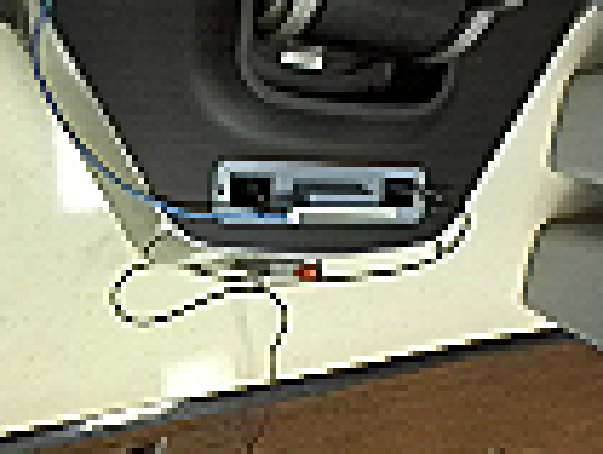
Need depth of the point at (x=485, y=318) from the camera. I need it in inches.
Around 46.1 inches
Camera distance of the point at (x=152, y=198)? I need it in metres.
Around 0.400 metres
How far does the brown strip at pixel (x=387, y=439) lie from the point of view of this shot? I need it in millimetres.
Around 1126 millimetres
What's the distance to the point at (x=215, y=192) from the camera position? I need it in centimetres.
Around 43.2 centimetres
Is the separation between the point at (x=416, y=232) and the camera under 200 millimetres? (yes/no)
No
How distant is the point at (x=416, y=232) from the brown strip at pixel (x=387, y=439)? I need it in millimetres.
Around 735 millimetres
